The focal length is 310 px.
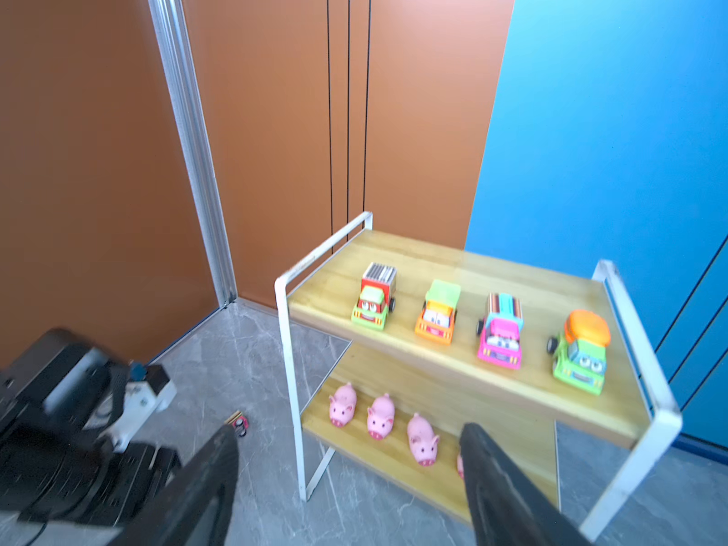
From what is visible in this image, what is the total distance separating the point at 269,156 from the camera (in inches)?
25.41

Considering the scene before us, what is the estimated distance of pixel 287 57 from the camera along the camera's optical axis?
0.538 m

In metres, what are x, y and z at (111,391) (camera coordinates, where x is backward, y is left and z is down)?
(-0.271, 0.231, 0.101)

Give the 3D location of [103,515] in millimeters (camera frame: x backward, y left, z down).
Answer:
(-275, 239, 208)

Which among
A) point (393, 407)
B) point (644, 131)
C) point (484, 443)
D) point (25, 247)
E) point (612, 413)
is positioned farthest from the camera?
point (25, 247)

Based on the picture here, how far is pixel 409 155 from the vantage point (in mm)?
537

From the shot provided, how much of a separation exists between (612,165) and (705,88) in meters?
0.107

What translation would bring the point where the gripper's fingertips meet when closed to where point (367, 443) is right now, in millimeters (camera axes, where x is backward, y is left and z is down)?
(-276, -9, 142)

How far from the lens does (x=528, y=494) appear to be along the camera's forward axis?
69mm

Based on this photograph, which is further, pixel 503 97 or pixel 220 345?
pixel 220 345

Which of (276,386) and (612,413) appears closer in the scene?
(612,413)

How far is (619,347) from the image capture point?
26.8cm

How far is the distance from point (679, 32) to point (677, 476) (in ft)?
1.981

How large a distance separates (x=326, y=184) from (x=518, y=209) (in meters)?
0.357

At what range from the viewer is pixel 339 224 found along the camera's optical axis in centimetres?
65.8

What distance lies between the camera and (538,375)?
0.785 ft

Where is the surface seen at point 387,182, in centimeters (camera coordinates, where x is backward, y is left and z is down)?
(-57.5, -4.2, -16.0)

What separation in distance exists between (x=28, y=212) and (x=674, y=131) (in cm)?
92.7

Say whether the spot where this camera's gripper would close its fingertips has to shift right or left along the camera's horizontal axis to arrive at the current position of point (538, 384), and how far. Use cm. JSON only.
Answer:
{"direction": "right", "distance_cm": 13.3}

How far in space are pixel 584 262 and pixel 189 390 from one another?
2.464ft

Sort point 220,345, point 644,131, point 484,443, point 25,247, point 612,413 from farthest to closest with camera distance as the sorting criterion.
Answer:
point 220,345 → point 25,247 → point 644,131 → point 612,413 → point 484,443

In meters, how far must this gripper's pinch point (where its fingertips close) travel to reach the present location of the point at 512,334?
0.182

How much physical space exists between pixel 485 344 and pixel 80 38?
0.721 metres

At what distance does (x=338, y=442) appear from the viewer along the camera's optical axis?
14.61 inches

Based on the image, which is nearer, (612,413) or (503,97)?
(612,413)

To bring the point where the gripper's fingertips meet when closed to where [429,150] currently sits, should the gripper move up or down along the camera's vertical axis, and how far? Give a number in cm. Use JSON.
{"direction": "up", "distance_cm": 24.3}

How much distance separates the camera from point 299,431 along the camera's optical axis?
0.388m
